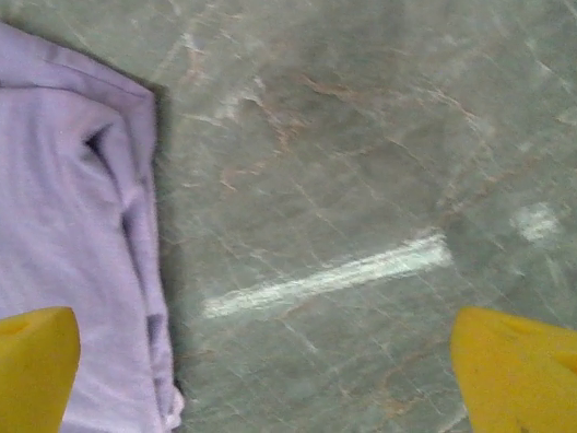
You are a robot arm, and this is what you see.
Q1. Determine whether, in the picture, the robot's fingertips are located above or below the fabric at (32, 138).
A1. Below.

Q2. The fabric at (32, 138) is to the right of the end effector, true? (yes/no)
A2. No.

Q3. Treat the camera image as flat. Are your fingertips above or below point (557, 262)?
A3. Below.

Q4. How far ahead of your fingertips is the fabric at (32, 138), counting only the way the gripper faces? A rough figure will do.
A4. 10 cm.

